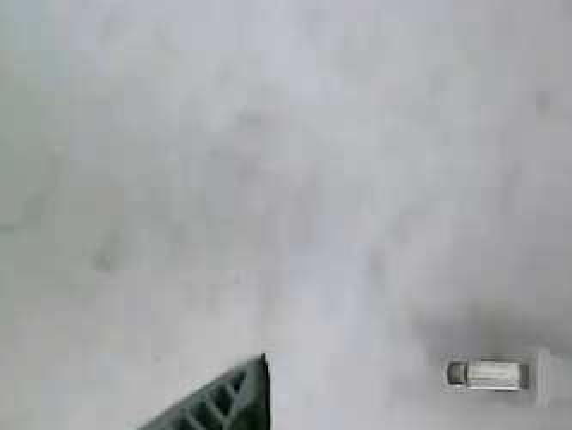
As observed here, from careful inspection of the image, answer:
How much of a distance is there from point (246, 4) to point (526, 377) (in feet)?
0.386

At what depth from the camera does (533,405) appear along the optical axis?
189mm

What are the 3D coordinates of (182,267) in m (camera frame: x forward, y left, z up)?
(0.198, 0.026, -0.013)

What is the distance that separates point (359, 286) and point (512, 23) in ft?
0.261

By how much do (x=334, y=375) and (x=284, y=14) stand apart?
0.094 meters

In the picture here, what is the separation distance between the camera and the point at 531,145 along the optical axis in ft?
0.650

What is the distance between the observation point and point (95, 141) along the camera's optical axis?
0.667 feet

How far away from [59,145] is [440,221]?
0.328ft

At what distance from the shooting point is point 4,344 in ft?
0.646

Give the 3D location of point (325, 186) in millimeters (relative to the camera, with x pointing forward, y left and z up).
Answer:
(199, -10, 7)

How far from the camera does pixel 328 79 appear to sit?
20.3 cm

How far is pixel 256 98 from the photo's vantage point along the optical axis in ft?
0.666

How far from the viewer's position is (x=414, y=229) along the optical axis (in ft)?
0.644

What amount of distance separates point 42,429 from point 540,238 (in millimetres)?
133

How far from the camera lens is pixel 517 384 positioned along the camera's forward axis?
0.175 m

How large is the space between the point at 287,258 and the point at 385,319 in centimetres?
2.9

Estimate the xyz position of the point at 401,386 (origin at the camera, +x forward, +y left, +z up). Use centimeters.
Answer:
(19.1, -2.9, -4.3)

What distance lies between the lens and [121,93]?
205mm
